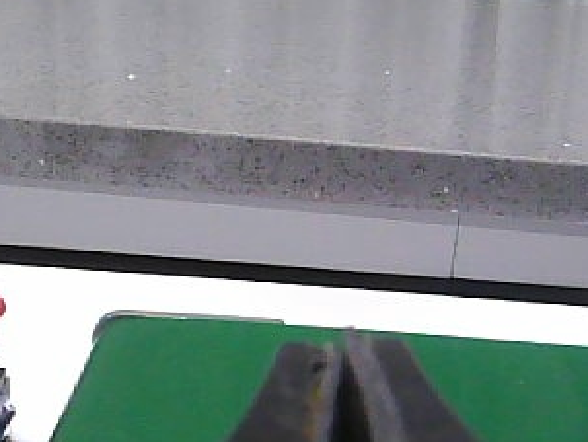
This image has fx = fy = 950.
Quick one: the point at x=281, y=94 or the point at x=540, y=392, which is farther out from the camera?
the point at x=281, y=94
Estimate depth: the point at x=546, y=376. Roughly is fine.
about 39 centimeters
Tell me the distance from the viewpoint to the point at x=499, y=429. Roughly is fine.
about 35 centimeters
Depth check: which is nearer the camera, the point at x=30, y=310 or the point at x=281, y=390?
the point at x=281, y=390
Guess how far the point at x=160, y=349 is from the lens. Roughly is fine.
about 39 centimeters
